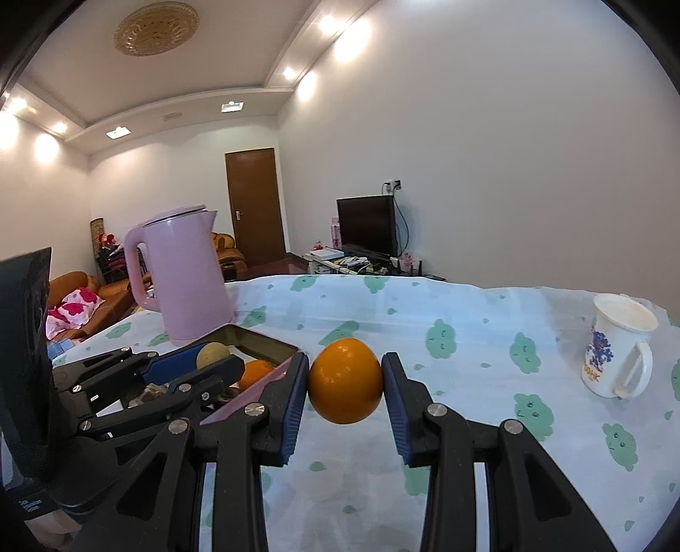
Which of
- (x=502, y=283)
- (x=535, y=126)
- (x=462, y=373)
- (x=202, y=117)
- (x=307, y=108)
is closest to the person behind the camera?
(x=462, y=373)

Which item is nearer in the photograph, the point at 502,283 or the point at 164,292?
the point at 164,292

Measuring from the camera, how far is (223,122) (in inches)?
134.38

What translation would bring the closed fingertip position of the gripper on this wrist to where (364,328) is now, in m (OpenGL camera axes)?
(0.031, -0.017, -0.255)

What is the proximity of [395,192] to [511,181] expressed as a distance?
926mm

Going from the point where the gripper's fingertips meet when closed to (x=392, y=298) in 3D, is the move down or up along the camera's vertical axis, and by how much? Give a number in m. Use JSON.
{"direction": "up", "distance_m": 0.028}

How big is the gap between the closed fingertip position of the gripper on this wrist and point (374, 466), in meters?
0.12

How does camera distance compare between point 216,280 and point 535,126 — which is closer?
point 216,280

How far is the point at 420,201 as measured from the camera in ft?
5.28

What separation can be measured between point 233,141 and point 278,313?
444.5cm

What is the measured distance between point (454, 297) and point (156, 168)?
15.347 ft

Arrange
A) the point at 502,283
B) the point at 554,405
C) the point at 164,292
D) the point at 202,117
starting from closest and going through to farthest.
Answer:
the point at 554,405 → the point at 164,292 → the point at 502,283 → the point at 202,117

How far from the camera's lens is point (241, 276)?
3.23 m

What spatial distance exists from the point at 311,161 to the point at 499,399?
10.669ft

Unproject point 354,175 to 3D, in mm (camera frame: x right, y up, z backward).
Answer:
(98, 1066, -2206)

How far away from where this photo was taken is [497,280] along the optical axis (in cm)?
123.1

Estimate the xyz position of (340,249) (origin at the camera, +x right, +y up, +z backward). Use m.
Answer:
(-0.031, 0.414, -2.499)

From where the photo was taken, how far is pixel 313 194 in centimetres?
307.4

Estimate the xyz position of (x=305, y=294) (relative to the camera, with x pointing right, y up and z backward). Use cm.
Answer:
(-6.6, -0.4, -45.2)

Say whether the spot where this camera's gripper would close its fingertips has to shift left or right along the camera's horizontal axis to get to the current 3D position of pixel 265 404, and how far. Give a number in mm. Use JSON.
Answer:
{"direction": "left", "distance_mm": 28}

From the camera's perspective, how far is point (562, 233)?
839mm

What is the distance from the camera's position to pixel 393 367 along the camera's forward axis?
103 millimetres

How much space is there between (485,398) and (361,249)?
197.1 cm

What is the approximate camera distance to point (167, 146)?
307.2cm

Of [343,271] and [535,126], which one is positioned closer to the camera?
[535,126]

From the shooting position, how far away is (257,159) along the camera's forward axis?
389.4 cm

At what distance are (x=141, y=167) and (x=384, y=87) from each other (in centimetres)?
391.3
